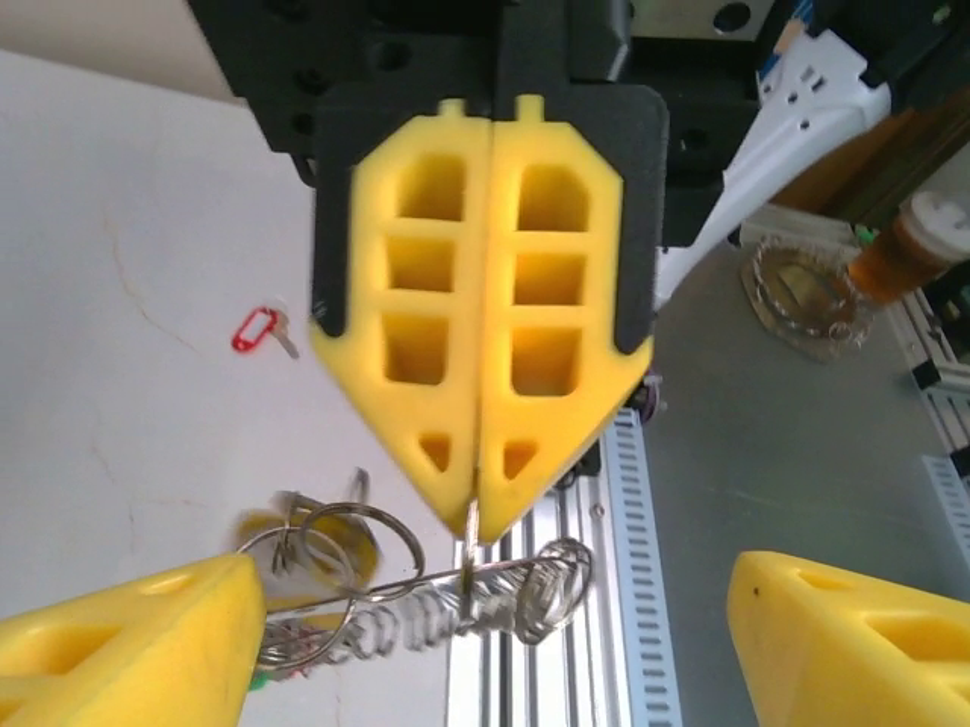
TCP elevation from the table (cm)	35
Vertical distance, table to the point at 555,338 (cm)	38
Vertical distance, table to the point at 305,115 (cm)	37
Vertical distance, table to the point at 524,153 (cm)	39
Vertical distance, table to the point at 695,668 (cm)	0
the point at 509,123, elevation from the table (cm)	40
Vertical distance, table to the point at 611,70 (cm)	40
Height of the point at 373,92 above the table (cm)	39
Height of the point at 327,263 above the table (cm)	38
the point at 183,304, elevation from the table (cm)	0
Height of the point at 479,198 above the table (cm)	39
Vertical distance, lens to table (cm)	45
